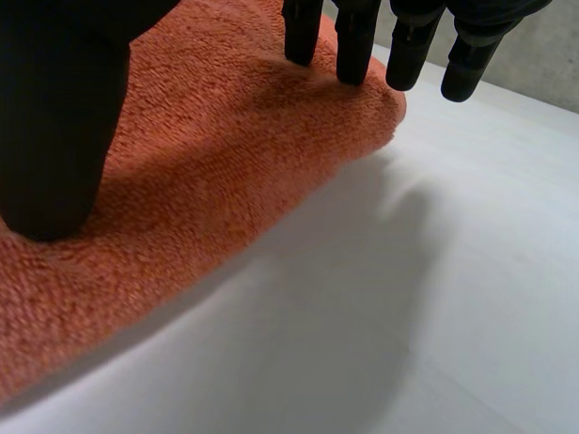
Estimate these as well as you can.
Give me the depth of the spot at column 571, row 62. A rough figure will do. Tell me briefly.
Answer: Maybe 48 centimetres.
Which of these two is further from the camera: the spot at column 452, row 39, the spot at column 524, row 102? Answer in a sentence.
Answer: The spot at column 452, row 39 is deeper.
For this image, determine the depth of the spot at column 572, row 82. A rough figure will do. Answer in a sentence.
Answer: Its depth is about 49 centimetres.
